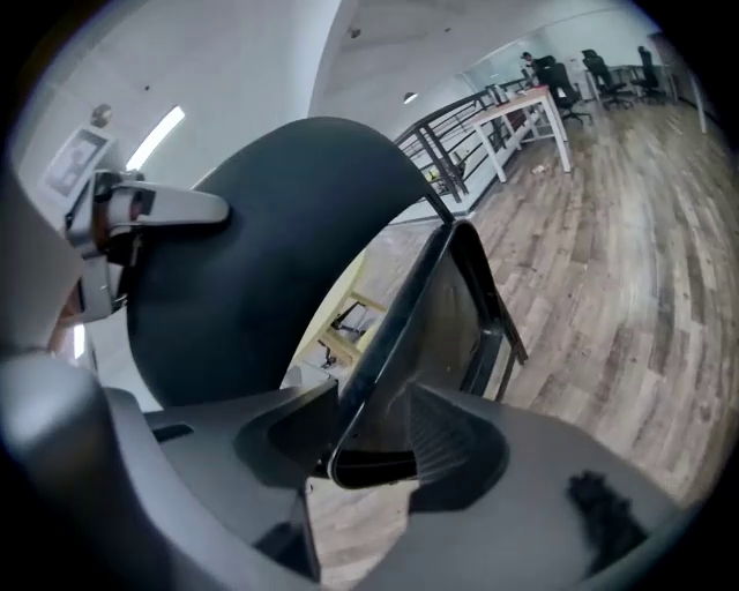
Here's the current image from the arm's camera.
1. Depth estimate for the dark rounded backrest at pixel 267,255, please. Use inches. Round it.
around 6 inches
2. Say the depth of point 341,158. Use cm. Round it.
around 18 centimetres
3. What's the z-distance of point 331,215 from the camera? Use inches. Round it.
around 7 inches
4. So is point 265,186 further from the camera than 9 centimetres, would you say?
yes
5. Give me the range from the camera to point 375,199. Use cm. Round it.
around 20 centimetres
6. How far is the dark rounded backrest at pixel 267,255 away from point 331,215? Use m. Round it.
around 0.08 metres
